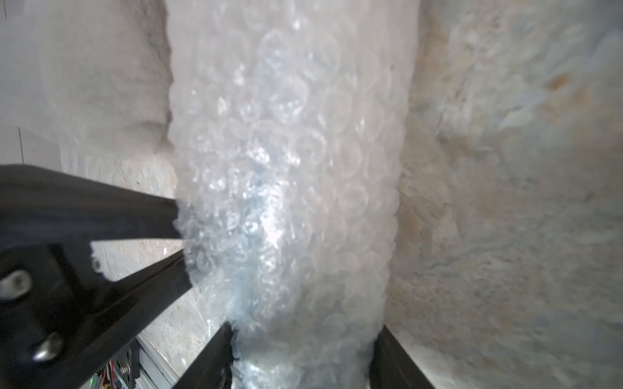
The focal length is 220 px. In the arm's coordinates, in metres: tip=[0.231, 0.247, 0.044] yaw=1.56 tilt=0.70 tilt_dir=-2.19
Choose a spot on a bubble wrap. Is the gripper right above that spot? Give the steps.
Bubble wrap: pixel (293, 75)
Where the gripper would land: (304, 328)
Offset right in the image ≈ 0.017 m, ignoring height (the point only appears left of the landing spot because of the viewpoint)
Offset up in the image ≈ 0.083 m
Image right, in the arm's axes = (cos(yaw), sin(yaw)) = (cos(1.56), sin(1.56)) = (0.011, 1.000)
Image up, in the arm's axes = (-sin(yaw), cos(yaw)) = (-1.000, 0.011)
Move = offset right × image right + offset up × image up = 0.017 × (0.011, 1.000) + 0.083 × (-1.000, 0.011) = (-0.083, 0.018) m
Target = tip + move = (0.231, 0.247) + (-0.083, 0.018) = (0.148, 0.265) m
Length of the move = √((-0.083)² + 0.018²) = 0.085 m
Lined up (within 0.02 m)? 0.085 ≥ 0.02, so no
